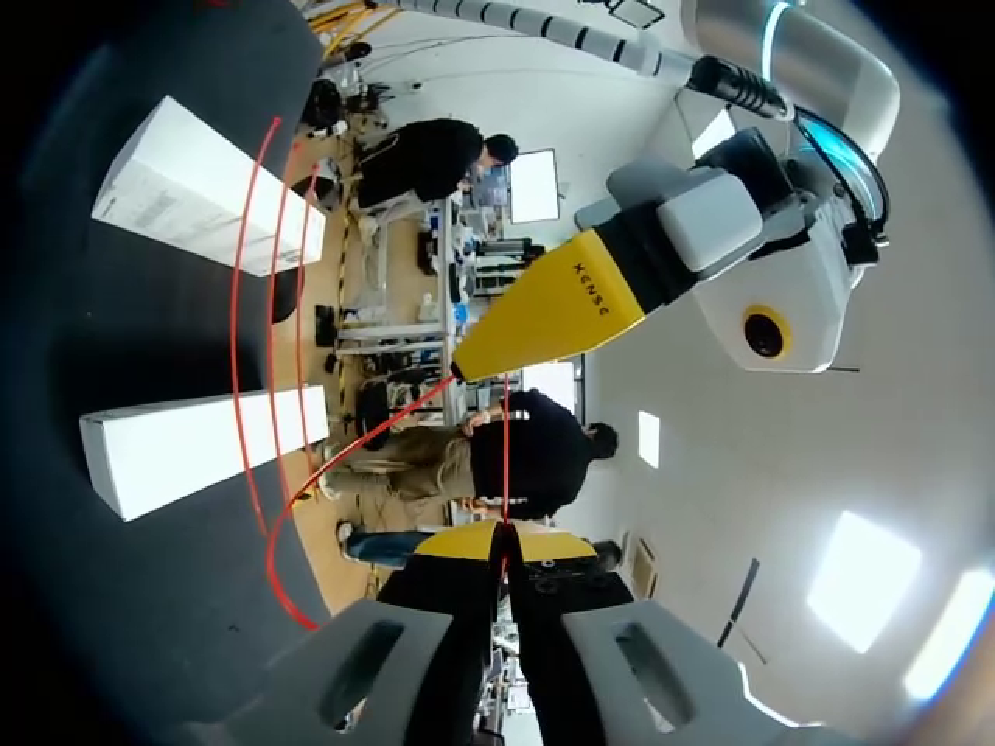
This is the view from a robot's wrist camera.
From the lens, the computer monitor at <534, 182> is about 208 cm away.
